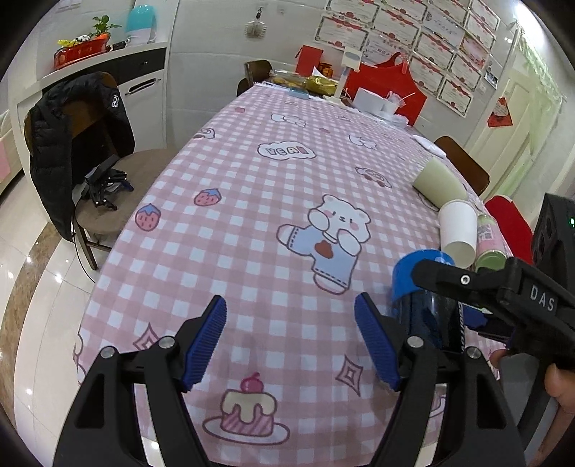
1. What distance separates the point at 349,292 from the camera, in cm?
18.6 centimetres
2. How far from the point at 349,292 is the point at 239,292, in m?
0.094 metres
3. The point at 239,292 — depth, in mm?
161 millimetres
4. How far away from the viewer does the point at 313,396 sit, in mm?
123 millimetres
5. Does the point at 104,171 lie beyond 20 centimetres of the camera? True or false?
True
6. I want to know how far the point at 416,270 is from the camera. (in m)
0.121 metres
